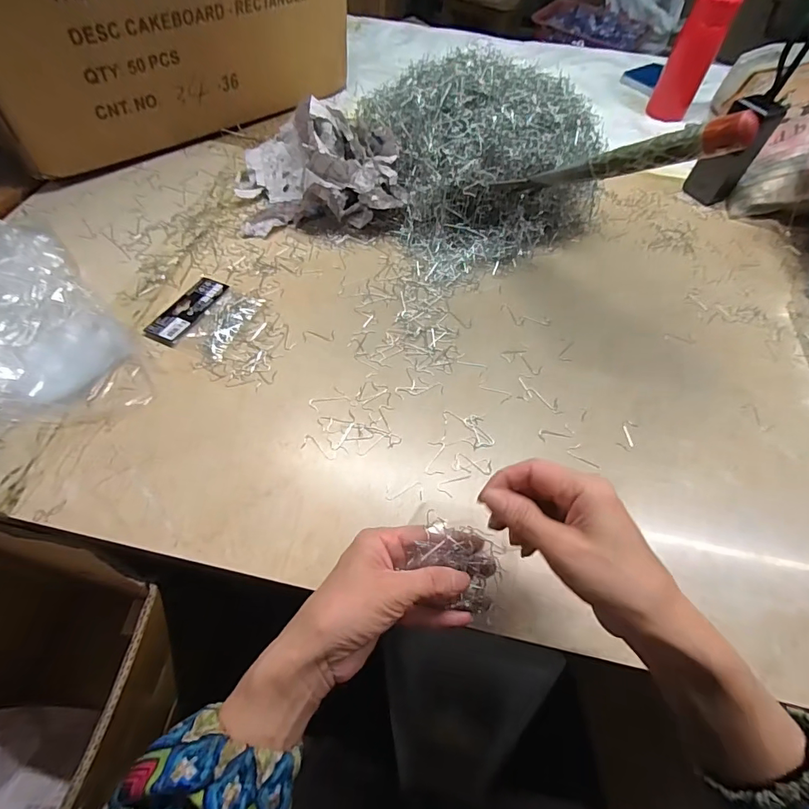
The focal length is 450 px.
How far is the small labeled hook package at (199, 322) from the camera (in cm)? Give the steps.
Endpoints: (143, 333), (264, 301)
Actual size ≈ 13.9 cm
Size in the image = √((264 − 143)² + (333 − 301)²) = 125 px
Depth = focal length × actual size / size in the image = 450 × 13.9 / 125 = 50.0 cm
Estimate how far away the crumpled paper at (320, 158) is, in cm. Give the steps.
Endpoints: (234, 192), (405, 192)
Actual size ≈ 22.7 cm
Size in the image = 405 − 234 = 171 px
Depth = focal length × actual size / size in the image = 450 × 22.7 / 171 = 59.7 cm
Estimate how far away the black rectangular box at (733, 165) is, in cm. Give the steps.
Endpoints: (764, 96), (693, 199)
Actual size ≈ 18.0 cm
Size in the image = √((764 − 693)² + (199 − 96)²) = 125 px
Depth = focal length × actual size / size in the image = 450 × 18.0 / 125 = 64.8 cm
